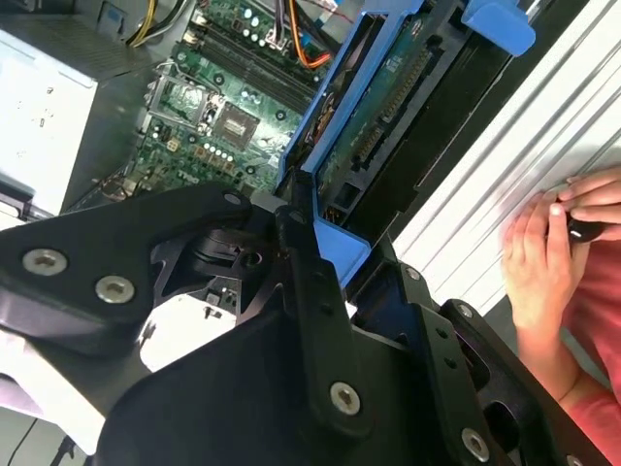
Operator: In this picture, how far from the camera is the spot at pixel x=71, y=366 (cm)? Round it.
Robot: 6 centimetres
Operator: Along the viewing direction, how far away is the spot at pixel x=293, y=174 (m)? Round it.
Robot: 0.15 metres
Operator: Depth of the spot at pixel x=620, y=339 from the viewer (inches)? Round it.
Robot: 24 inches
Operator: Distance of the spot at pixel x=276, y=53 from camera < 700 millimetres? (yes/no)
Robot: yes
